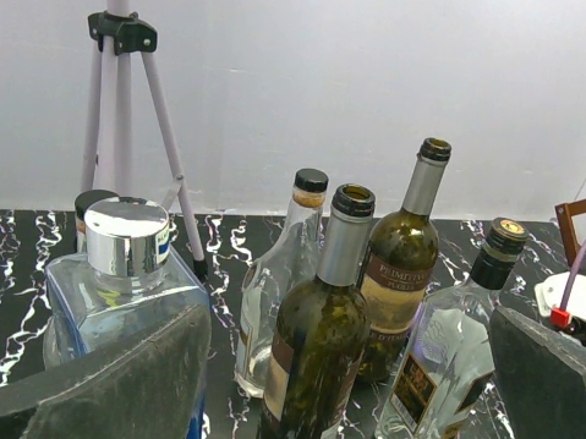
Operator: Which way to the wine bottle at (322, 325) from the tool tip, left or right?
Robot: Left.
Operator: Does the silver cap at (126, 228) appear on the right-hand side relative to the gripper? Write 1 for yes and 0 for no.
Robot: 0
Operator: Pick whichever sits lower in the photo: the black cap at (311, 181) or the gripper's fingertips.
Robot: The gripper's fingertips.
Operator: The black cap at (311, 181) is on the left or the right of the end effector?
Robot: Left.
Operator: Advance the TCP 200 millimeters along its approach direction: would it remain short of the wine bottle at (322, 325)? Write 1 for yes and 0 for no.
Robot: 0
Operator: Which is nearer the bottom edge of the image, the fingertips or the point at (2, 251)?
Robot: The fingertips.
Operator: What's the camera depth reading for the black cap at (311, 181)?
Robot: 405 millimeters.
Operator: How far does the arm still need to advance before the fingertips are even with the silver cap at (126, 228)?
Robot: 58 millimeters.
